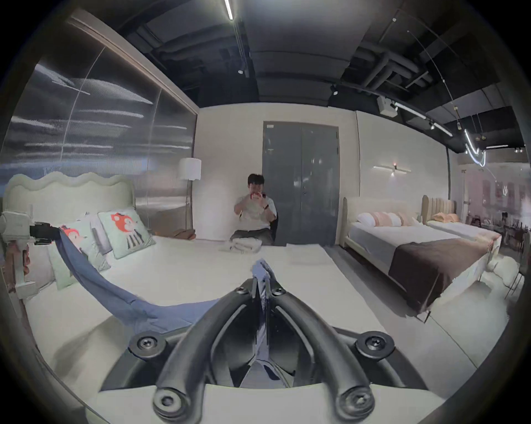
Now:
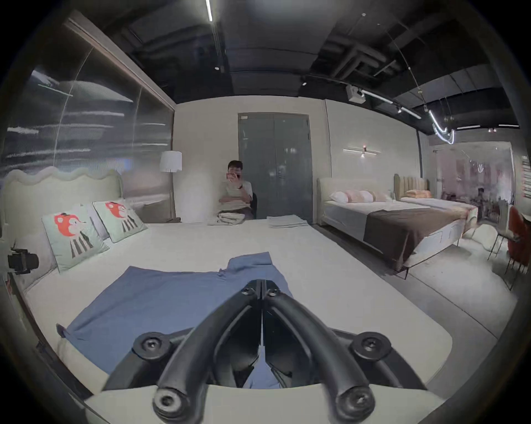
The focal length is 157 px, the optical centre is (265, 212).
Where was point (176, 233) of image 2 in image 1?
[183, 257]
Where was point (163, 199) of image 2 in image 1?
[180, 205]
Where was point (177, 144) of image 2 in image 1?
[198, 149]
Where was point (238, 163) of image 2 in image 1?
[259, 179]
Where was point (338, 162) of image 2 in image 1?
[367, 180]
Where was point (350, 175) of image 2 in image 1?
[378, 195]
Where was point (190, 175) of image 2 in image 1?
[210, 183]
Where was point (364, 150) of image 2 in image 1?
[394, 168]
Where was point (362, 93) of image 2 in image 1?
[396, 105]
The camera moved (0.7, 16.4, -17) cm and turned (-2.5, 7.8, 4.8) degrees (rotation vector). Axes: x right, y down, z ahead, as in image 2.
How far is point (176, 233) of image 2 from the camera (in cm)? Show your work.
Match in image 1: (183, 257)
Lens distortion: too large to triangulate
Depth ~ 104.8 cm
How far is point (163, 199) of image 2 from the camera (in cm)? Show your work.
Match in image 1: (180, 205)
Lens distortion: too large to triangulate
Depth ~ 236.1 cm
